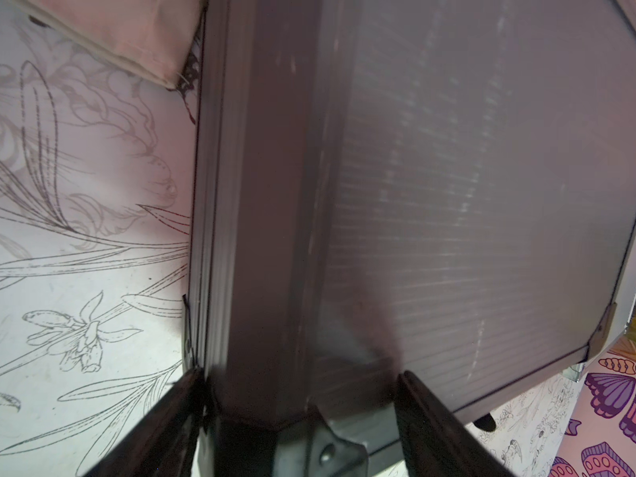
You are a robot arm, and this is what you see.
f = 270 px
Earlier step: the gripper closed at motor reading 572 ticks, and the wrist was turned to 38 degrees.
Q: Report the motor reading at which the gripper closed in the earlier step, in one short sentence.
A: The gripper closed at a motor reading of 572 ticks.
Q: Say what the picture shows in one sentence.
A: The picture shows a close view of a large, flat grey object with a riveted corner, lying on a white floral-patterned surface near two dark gripper fingers.
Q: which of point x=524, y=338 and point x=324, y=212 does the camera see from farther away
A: point x=524, y=338
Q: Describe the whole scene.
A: A large, flat grey object with a raised edge and a riveted corner piece fills most of the view, with two dark gripper fingers at the bottom of the picture. It rests on a white surface printed with line drawings of flowers and leaves. A pale pink item shows at the top left, and a pink item with a purple and pink butterfly pattern shows at the bottom right.
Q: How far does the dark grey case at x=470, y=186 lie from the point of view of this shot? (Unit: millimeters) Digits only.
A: 95
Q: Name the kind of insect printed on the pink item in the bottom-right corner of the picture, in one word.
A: Butterfly
